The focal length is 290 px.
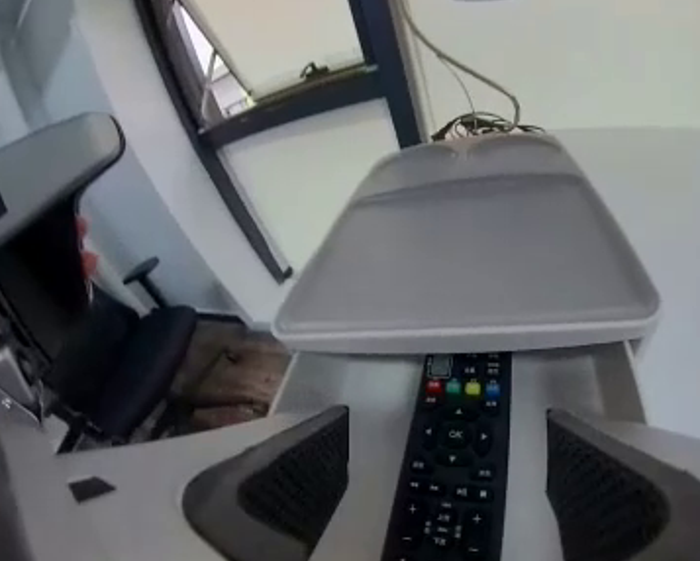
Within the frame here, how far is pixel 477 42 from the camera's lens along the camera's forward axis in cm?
62.3

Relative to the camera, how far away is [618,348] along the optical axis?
0.313 ft

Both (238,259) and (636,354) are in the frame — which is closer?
(636,354)

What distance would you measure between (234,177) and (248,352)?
83.3cm

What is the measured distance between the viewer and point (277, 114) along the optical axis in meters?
1.008

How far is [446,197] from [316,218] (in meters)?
1.187

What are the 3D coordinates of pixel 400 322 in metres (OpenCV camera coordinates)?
(0.023, 0.019, 0.133)

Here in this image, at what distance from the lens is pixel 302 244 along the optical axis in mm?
1503

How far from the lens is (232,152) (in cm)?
126.3

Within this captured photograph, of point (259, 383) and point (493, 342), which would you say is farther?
point (259, 383)

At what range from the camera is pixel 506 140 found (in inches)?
9.65

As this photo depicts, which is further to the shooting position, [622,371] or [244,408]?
[244,408]

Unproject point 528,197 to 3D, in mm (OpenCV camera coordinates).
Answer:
(117, -57, 168)

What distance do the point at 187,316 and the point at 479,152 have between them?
42.95 inches

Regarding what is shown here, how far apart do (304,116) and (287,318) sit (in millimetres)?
1000

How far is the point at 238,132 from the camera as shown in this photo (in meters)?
1.129

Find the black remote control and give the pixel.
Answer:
(442, 544)

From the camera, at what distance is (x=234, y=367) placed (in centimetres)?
149.3
